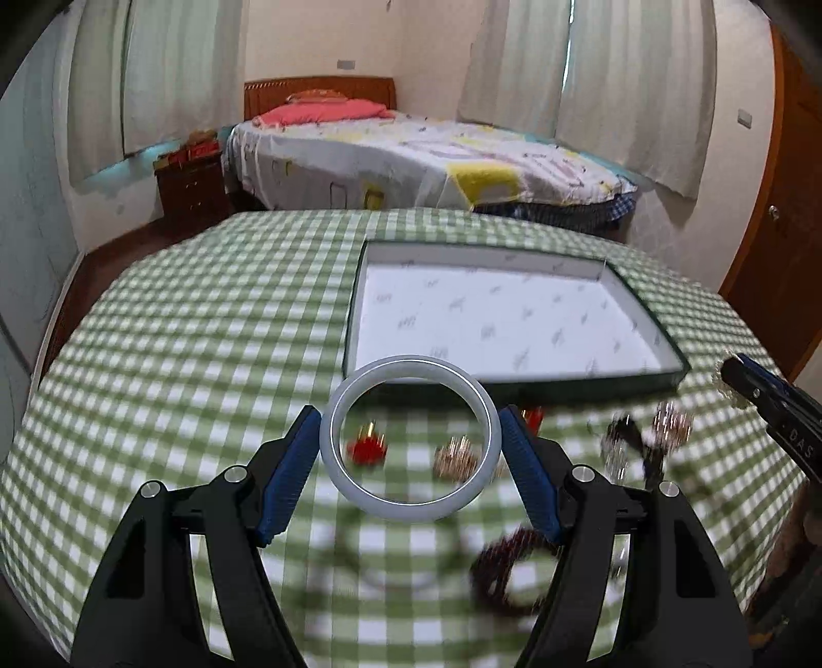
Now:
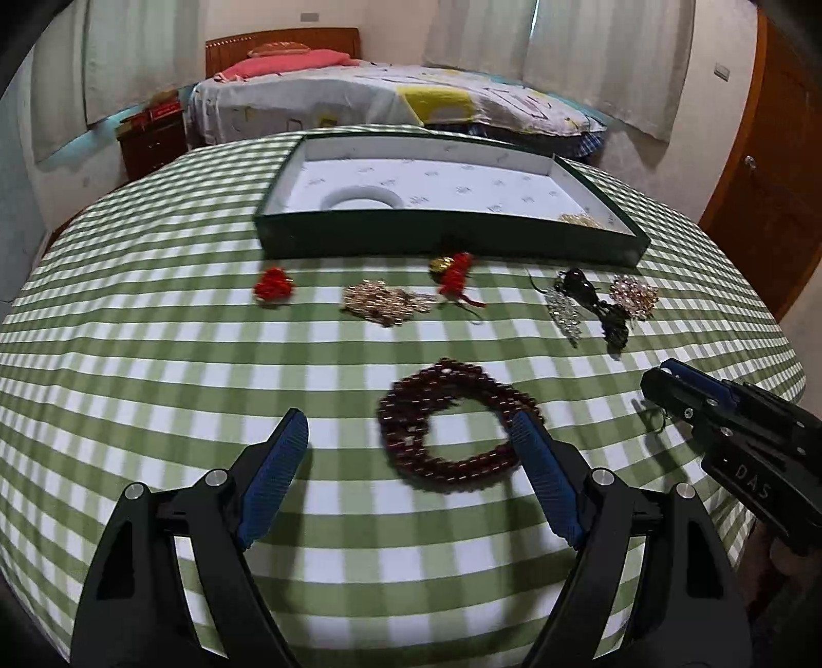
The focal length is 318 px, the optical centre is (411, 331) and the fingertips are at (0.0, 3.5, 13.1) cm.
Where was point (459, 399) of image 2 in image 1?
[532, 553]
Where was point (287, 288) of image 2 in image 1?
[383, 451]
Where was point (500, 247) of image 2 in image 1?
[566, 398]
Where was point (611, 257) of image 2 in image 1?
[656, 387]
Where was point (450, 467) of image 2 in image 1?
[524, 608]
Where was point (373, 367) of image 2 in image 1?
[465, 530]
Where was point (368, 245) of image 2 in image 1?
[452, 401]
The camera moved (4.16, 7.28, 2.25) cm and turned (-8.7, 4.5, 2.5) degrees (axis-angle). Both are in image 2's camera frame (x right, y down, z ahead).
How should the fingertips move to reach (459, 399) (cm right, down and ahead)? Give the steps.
Same point in image 1: (532, 553)
Lens distortion: too large to triangulate
Depth by eye ≈ 14.7 cm
Right of the camera = (x - centre x) * depth / focal length = (459 - 411) * 14.7 / 318 = 2.2 cm
Down from the camera = (y - centre y) * depth / focal length = (399 - 331) * 14.7 / 318 = 3.1 cm
Offset = (right, down, depth) - fingertips = (2.2, 3.1, 14.7) - (0.0, 3.5, 13.1) = (2.2, -0.4, 1.6) cm
Between the fingers? no
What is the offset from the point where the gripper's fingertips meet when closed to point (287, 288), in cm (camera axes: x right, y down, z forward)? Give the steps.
Same point in image 1: (383, 451)
Lens distortion: too large to triangulate
Depth by eye ≈ 17.4 cm
Right of the camera ≈ -7.2 cm
Down from the camera ≈ -2.5 cm
Offset = (right, down, depth) - fingertips = (-7.2, -2.5, 17.4) - (0.0, 3.5, 13.1) = (-7.2, -6.0, 4.3) cm
Between the fingers? no
